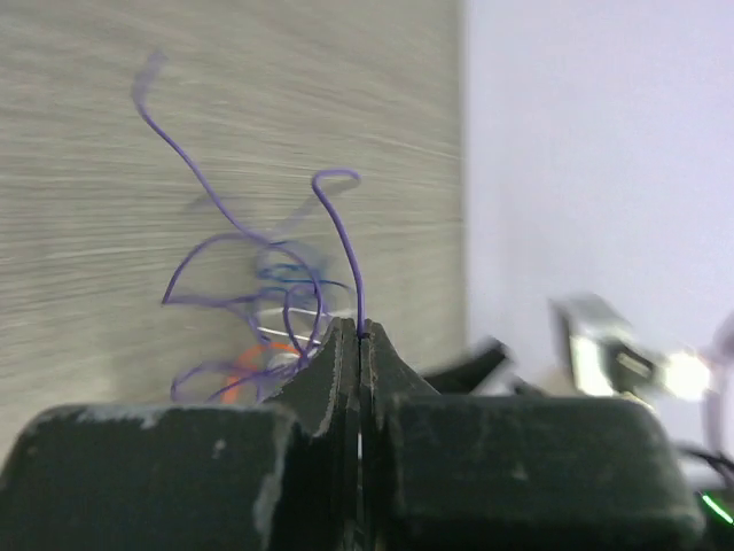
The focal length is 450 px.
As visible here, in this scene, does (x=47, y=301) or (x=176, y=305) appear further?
(x=176, y=305)

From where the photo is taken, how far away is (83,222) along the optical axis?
0.714ft

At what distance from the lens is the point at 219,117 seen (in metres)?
0.283

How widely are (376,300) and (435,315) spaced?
0.135m

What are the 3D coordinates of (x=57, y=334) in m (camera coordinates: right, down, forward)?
(-0.146, 0.027, 0.209)

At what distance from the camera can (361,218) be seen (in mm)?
417

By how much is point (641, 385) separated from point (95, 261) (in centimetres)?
26.7

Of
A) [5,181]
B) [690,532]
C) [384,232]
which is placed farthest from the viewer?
[384,232]

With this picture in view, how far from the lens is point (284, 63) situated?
0.329 m

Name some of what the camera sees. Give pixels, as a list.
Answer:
- thin purple cable (229,218)

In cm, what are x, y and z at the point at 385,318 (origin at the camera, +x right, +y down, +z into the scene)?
(1.8, 4.1, 45.5)

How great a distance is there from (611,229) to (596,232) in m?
0.018

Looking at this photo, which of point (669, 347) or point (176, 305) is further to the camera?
point (669, 347)

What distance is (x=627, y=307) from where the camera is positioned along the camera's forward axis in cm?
56.8

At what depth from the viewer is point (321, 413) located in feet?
0.245

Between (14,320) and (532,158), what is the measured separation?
595 millimetres

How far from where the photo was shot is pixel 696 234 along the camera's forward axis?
523 mm

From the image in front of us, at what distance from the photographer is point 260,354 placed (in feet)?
1.037
